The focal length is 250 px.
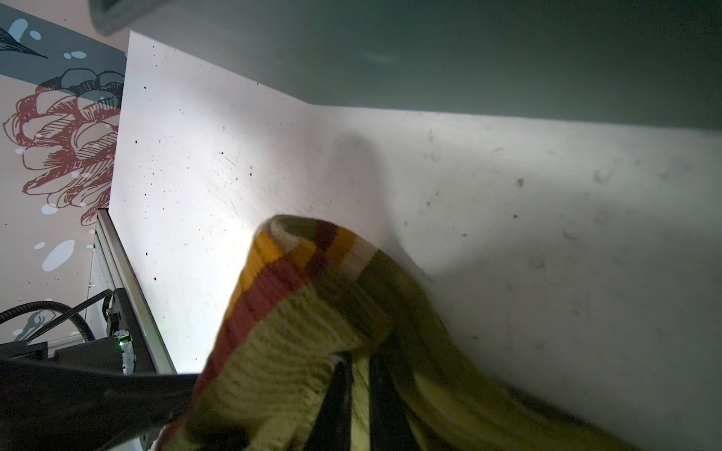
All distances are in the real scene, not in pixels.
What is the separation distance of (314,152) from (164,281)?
9.85 inches

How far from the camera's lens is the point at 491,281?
0.085 metres

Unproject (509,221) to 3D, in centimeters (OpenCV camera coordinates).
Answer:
(4.8, 0.0, 8.1)

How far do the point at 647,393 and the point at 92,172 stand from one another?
0.693m

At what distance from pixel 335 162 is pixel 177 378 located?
97 mm

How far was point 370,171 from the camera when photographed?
111 millimetres

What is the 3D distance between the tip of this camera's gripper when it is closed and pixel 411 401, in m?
0.022

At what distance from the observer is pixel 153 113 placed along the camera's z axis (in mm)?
298

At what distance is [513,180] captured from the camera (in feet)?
0.262

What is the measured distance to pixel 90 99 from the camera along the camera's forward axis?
1.366ft

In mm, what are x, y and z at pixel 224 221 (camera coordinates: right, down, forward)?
(-102, 0, 191)

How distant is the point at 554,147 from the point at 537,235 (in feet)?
0.080

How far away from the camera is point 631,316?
0.066 m

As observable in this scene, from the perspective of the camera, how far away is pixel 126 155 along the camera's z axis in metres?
0.372

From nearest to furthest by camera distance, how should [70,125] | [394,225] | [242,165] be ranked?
1. [394,225]
2. [242,165]
3. [70,125]

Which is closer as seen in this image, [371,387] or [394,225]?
[371,387]

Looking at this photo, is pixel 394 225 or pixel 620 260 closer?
pixel 620 260

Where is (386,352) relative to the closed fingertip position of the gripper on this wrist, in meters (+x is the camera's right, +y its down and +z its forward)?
(0.011, -0.003, 0.003)

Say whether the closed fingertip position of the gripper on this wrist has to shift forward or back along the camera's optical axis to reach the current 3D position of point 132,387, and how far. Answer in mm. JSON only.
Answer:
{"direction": "back", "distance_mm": 23}

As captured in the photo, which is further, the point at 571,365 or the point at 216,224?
the point at 216,224

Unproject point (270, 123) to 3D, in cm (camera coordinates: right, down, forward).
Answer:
(-5.5, -5.7, 15.6)

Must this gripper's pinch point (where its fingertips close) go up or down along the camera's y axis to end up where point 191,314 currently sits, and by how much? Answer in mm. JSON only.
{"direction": "down", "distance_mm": 28}

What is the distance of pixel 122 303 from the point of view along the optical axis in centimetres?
33.5

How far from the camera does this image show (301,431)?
3.80 inches

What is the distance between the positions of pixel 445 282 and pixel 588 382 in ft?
0.150

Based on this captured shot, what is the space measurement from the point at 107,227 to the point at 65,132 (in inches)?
6.05

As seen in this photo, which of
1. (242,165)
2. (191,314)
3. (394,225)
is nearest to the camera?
(394,225)
